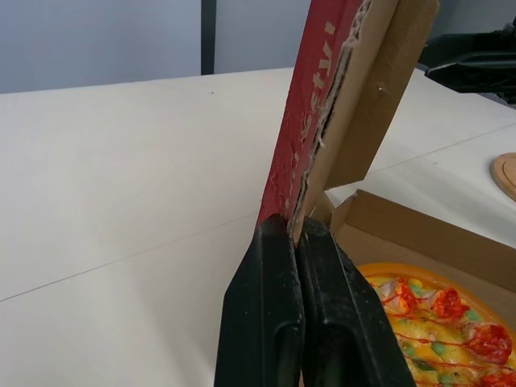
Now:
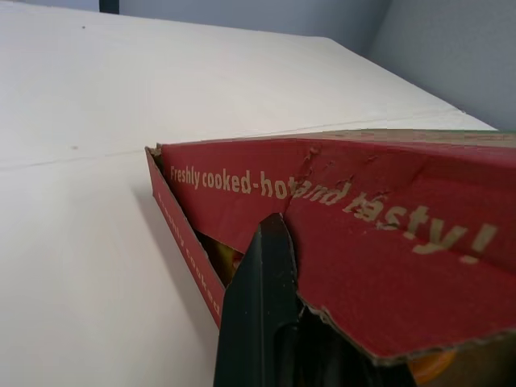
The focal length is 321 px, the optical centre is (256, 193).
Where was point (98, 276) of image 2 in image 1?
hidden
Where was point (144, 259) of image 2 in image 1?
hidden
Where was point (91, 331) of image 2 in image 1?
hidden
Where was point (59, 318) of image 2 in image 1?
hidden
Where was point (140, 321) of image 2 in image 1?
hidden
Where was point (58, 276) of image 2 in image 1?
hidden
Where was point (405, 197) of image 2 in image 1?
moved
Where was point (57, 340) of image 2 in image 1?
hidden
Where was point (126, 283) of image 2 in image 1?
hidden
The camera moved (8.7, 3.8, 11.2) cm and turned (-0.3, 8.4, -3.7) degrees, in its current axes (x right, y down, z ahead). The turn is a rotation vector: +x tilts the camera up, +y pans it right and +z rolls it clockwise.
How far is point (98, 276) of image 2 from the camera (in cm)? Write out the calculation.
Match in image 1: hidden, so can't triangulate
Depth ~ 17.2 cm
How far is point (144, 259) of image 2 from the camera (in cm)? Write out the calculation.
Match in image 1: hidden, so can't triangulate
Depth ~ 18.8 cm
